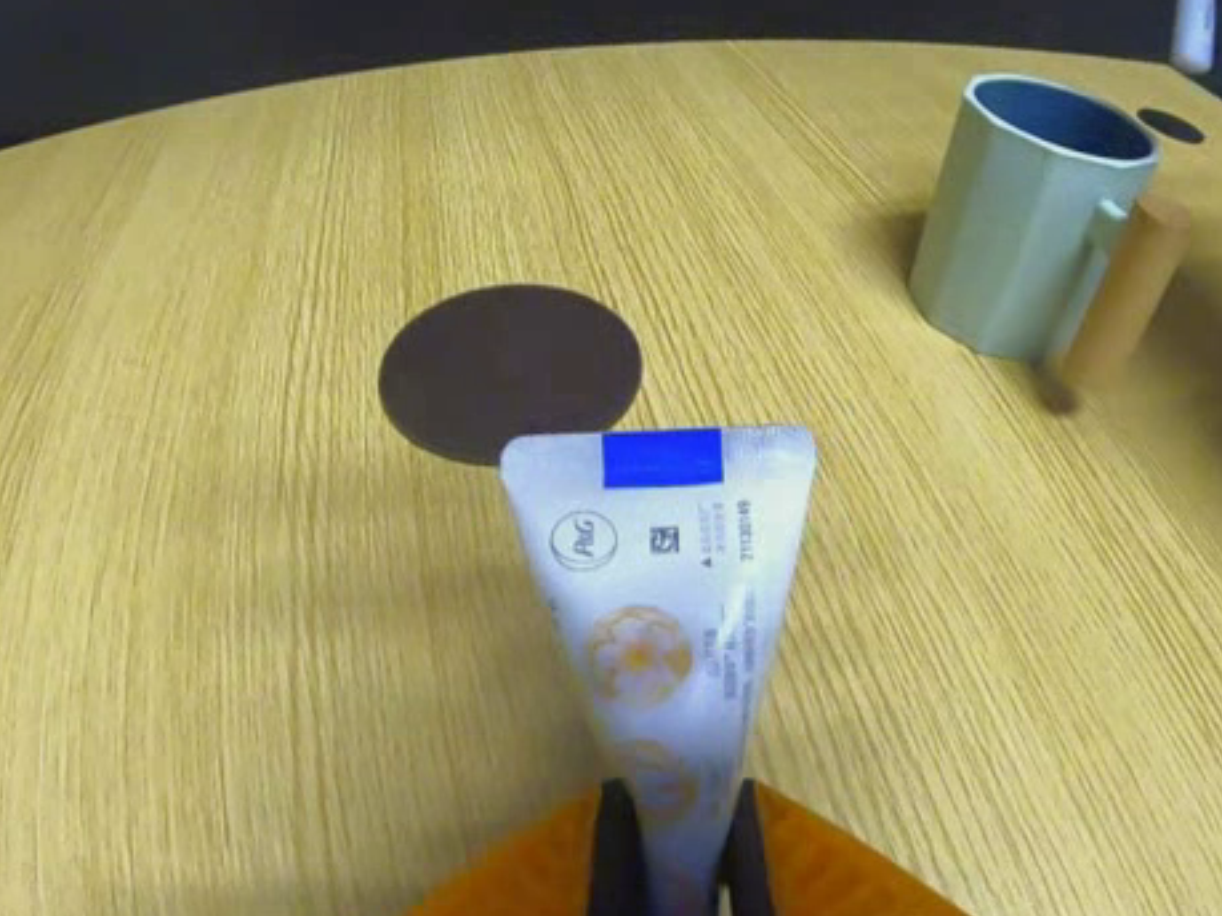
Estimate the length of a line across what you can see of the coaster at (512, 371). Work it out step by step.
Actual size ≈ 11.1 cm
Edge pixels: (382, 409), (631, 330)
Size in pixels = √((631 - 382)² + (409 - 330)²) = 261 px
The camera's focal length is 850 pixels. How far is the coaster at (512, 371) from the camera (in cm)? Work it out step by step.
Depth = focal length × actual size / size in pixels = 850 × 11.1 / 261 = 36.1 cm
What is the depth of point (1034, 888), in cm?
20.1
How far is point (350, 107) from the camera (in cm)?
49.9
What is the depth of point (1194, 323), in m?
0.390
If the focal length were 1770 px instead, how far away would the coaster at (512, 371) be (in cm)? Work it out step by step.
Depth = focal length × actual size / size in pixels = 1770 × 11.1 / 261 = 75.3 cm
